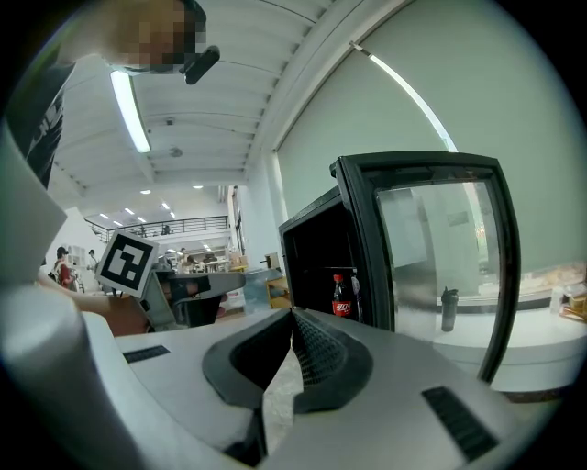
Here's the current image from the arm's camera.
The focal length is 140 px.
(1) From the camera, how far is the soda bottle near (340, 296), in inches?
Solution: 15.7 in.
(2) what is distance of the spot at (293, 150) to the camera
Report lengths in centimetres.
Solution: 164.1 cm from the camera.
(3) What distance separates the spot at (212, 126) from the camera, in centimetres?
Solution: I'd estimate 155.4 cm.
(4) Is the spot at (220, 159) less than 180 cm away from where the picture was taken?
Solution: No.
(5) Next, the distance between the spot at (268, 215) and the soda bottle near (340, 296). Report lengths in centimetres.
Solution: 179.0 cm or so.
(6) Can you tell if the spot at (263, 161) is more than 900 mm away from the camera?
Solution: Yes.
